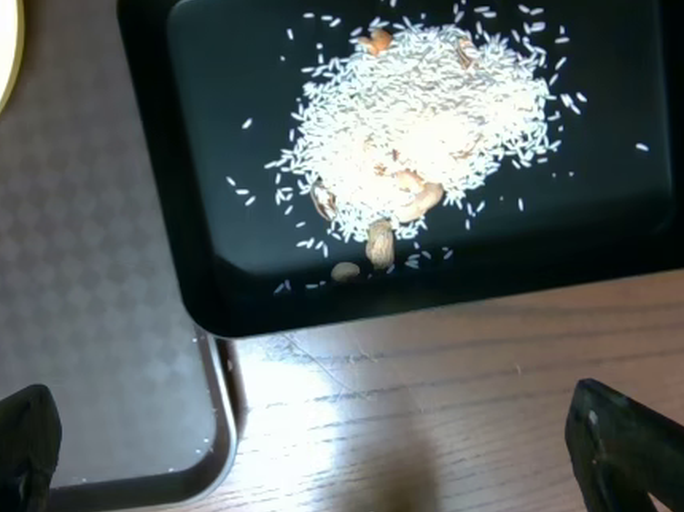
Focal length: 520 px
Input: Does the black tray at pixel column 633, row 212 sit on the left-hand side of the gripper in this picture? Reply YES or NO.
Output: NO
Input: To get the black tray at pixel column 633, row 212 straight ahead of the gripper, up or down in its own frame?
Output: down
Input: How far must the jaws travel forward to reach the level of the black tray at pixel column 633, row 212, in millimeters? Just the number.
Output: 184
